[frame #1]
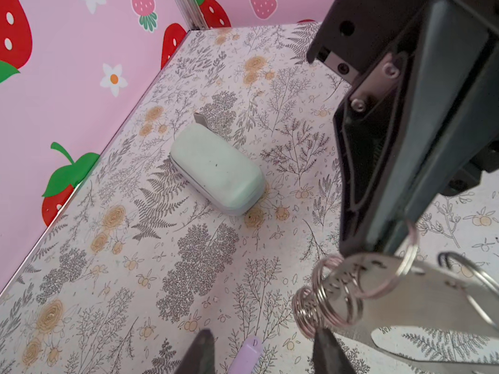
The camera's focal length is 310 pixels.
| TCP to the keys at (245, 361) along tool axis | 14.7 centimetres |
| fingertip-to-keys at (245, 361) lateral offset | 1.8 centimetres left |
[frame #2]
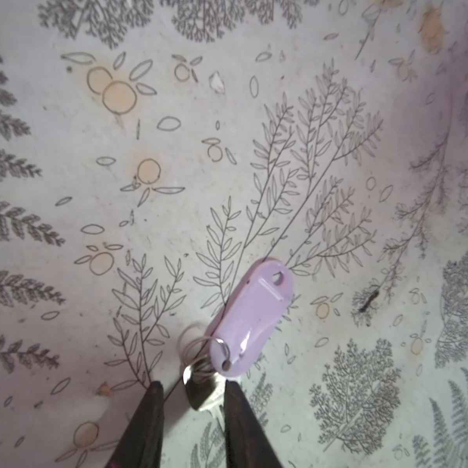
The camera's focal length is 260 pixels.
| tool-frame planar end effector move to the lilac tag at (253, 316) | 2.5 centimetres right; 1.4 centimetres up |
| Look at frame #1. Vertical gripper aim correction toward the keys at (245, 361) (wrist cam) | down |
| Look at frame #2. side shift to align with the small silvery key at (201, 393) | 0.3 centimetres right |
